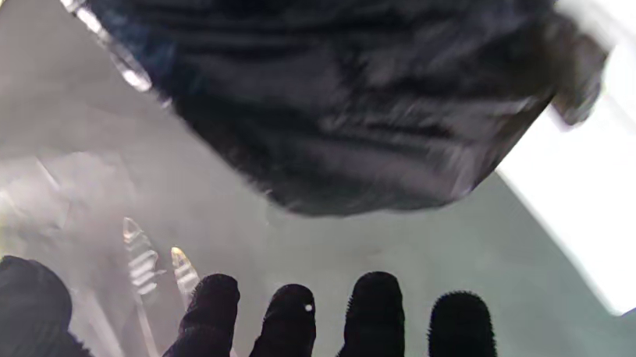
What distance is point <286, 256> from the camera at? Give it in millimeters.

The depth is 623 millimeters.

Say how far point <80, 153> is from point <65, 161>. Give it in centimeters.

~4.4 centimeters

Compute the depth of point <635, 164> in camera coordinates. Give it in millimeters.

Roughly 529 millimeters from the viewpoint.

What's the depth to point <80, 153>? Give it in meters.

It's 0.766 meters away.

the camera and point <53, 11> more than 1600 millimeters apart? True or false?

False

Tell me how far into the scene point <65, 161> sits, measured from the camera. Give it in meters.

I'd say 0.776 meters.

